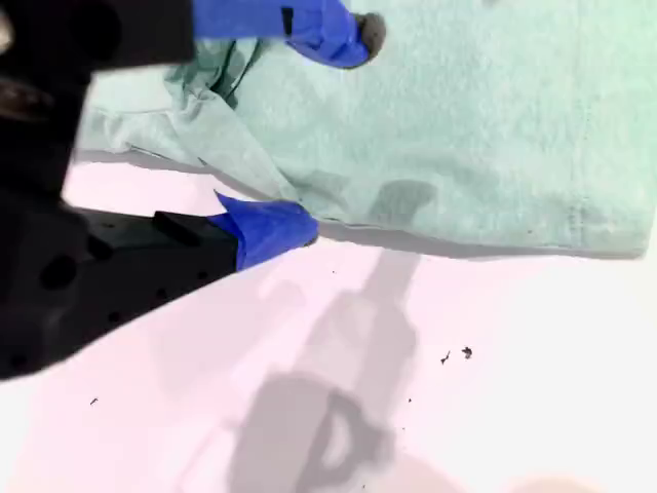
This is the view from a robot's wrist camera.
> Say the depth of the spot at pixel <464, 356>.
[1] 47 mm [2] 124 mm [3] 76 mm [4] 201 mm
[2] 124 mm
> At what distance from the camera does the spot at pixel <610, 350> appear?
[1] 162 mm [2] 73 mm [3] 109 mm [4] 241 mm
[3] 109 mm
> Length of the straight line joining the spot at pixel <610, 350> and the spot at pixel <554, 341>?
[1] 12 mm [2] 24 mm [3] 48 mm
[1] 12 mm
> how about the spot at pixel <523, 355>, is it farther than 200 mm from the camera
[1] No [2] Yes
[1] No
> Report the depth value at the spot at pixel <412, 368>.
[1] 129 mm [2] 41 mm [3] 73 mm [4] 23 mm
[1] 129 mm
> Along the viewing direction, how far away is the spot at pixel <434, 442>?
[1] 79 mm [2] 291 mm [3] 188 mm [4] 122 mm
[4] 122 mm
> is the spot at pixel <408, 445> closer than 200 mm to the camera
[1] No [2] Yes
[2] Yes
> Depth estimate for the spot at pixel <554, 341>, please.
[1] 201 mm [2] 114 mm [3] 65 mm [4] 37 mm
[2] 114 mm
